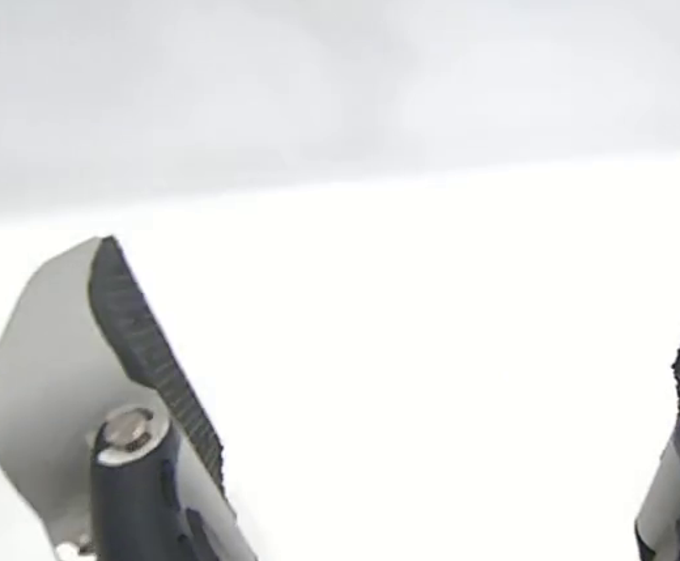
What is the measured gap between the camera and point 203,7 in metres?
1.651

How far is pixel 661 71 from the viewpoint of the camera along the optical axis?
2.005 m

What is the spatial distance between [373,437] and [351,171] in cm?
112.5

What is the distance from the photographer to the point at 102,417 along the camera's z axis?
0.280ft

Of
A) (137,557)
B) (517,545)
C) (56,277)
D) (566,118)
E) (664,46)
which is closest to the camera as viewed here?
(137,557)

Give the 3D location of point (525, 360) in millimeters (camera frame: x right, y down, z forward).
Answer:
(123, 54, 407)

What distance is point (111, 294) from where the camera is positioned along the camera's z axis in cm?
10.0

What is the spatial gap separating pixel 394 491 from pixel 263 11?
5.263 feet

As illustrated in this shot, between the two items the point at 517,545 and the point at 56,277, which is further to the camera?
the point at 517,545

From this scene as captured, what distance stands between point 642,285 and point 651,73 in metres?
1.870

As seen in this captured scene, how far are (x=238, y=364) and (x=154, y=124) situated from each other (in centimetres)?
114.8

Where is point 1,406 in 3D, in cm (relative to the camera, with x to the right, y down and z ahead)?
(-4.2, 1.6, 8.6)

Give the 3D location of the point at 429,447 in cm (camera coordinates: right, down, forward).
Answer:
(5.1, 9.7, 36.0)

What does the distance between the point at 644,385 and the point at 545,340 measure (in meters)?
0.078

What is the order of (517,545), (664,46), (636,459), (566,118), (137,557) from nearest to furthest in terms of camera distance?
(137,557) → (517,545) → (636,459) → (566,118) → (664,46)

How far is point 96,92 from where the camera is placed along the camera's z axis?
1.420 metres

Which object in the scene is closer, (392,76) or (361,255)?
(361,255)

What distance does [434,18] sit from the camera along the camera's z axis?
6.096ft

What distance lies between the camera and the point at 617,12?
2.171 m

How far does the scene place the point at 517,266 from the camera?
45.3 centimetres

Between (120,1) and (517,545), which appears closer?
(517,545)

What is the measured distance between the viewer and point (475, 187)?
19.35 inches

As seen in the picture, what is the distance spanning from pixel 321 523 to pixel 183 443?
263mm
